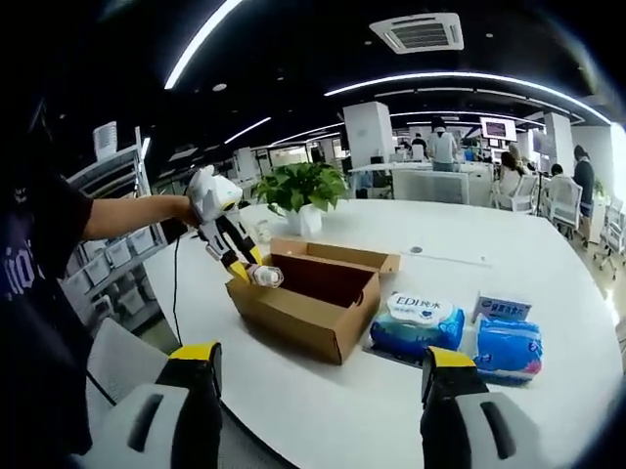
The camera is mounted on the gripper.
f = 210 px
**Question:** Estimate the camera's range to the potted plant near (298, 186).
**Answer:** About 2.5 feet

**Question:** Estimate the camera's range to the bottle near (266, 277).
**Answer:** About 1.0 feet

**Question:** Estimate the camera's range to the spot at (393, 98).
**Answer:** About 14.1 feet

**Question:** Estimate the camera's range to the spot at (384, 108).
**Answer:** About 15.0 feet

**Question:** Estimate the camera's range to the spot at (423, 131).
**Answer:** About 16.4 feet

**Question:** Estimate the camera's range to the spot at (382, 194).
**Answer:** About 14.2 feet

**Question:** For this image, determine the depth of the spot at (432, 172).
**Answer:** About 3.3 feet

